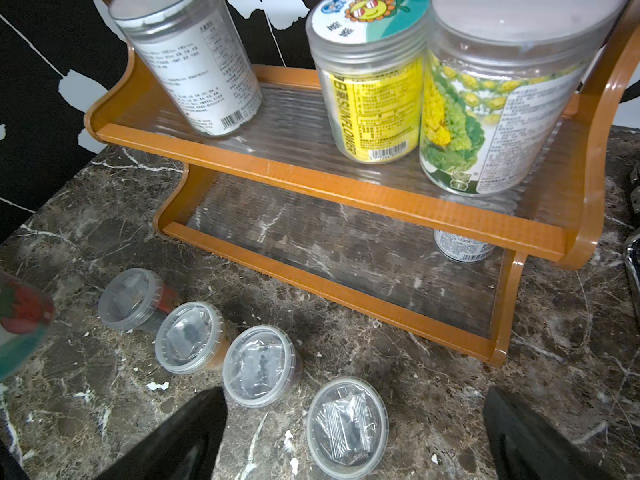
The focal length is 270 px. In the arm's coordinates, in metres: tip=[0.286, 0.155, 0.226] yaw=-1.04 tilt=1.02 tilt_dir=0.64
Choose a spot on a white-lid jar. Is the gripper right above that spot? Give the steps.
White-lid jar: at (513, 52)
Going straight down, the gripper lands at: (383, 413)
Gap right in the image ≈ 0.076 m
Gap up in the image ≈ 0.121 m
Image right, in the arm's axes = (cos(yaw), sin(yaw)) = (cos(-1.04), sin(-1.04)) = (0.506, -0.862)
Image up, in the arm's axes = (-sin(yaw), cos(yaw)) = (0.862, 0.506)
Move = gap right * image right + gap up * image up = 0.076 * (0.506, -0.862) + 0.121 * (0.862, 0.506) = (0.143, -0.004) m
New position = tip + move = (0.286, 0.155) + (0.143, -0.004) = (0.429, 0.151) m
Distance to move = sqrt(0.143^2 + (-0.004)^2) = 0.143 m
Lined up (within 0.02 m)? 0.143 >= 0.02, so no
